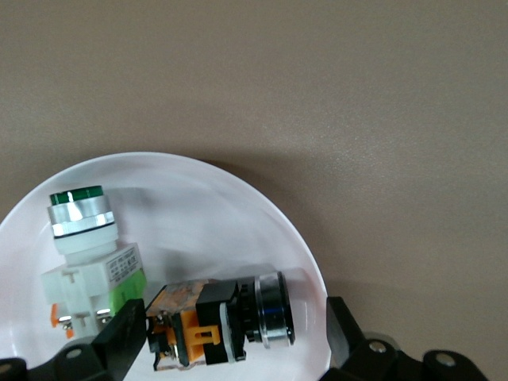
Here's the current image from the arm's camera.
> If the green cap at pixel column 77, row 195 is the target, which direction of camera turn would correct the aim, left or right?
Left
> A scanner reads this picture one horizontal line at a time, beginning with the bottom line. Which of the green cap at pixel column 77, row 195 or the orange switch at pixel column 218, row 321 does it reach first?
The orange switch
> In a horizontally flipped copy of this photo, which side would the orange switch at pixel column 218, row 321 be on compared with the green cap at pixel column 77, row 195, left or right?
Left
